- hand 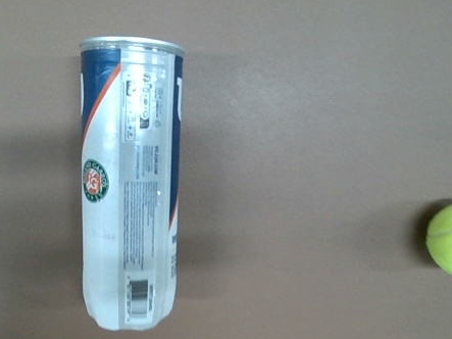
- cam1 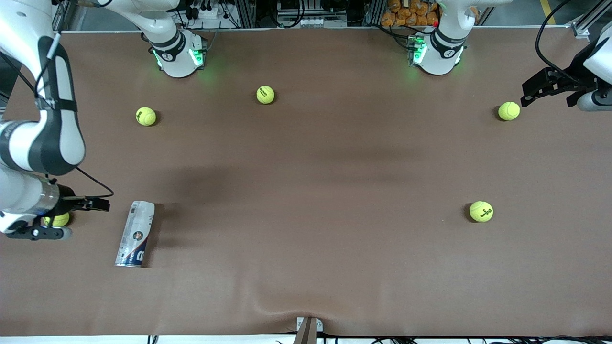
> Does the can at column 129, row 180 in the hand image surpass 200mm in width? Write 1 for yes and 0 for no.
0
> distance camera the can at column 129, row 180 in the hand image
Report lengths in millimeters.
273
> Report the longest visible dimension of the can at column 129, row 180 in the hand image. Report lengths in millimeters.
208
